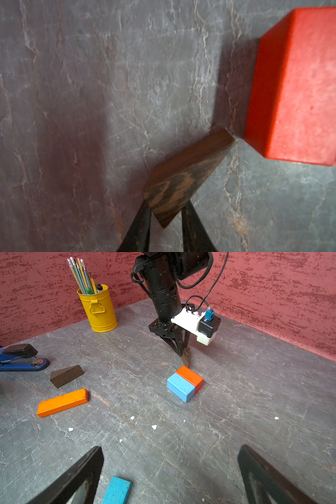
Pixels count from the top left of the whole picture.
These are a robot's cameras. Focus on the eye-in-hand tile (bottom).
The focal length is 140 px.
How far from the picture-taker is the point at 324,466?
0.228 meters

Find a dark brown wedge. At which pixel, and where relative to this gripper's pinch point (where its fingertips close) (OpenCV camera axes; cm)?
[66,376], offset (-24.2, -5.2, 24.0)

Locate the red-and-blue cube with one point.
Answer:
(185, 383)

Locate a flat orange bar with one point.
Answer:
(62, 402)

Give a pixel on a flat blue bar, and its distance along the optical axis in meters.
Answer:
[117,491], 0.200 meters

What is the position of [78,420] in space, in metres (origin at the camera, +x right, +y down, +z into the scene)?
(-0.178, 0.078, 0.283)

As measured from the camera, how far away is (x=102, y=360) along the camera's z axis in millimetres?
399

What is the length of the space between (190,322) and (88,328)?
407 mm

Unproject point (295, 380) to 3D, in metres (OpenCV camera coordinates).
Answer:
(0.309, 0.006, 0.342)

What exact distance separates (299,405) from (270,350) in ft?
0.581

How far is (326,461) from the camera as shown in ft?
0.762

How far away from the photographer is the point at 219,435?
261mm

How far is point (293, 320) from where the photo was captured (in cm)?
42.9

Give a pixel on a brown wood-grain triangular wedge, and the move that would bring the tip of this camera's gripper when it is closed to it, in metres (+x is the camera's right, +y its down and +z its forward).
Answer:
(186, 358), offset (0.047, -0.098, 0.280)

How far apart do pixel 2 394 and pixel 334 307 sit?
2.718 feet

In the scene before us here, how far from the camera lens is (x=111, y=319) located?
48.6 centimetres

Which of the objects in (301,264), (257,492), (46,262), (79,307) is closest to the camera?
(257,492)

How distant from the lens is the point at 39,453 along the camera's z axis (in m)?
0.245

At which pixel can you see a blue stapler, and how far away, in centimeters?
(12, 358), 35.4 centimeters

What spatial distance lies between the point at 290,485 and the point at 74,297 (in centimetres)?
74.2

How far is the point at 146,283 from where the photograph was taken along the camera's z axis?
26.8 cm

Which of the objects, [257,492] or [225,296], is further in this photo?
[225,296]

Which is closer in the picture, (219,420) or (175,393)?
(219,420)
